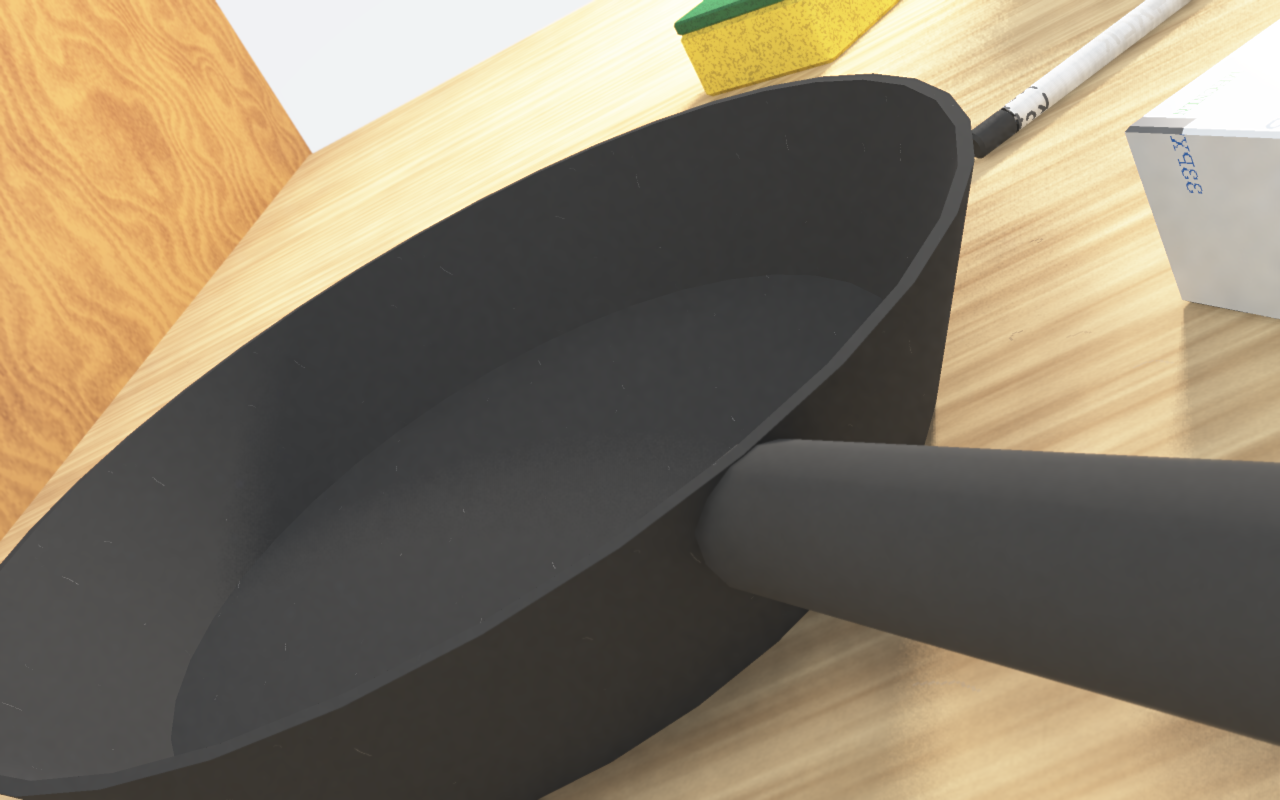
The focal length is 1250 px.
**Question:** From the camera, how far is the pan at 564,435? Report lengths in cm. Format: JSON
**Answer:** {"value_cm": 30.8}

**Question:** Between point 1036,694 and point 545,494, what's closest to the camera? Format: JSON
**Answer:** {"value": "point 1036,694"}

**Question:** How much more remote from the camera is point 1252,301 than point 699,503? Report lengths in cm. Format: JSON
**Answer:** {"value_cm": 4.9}

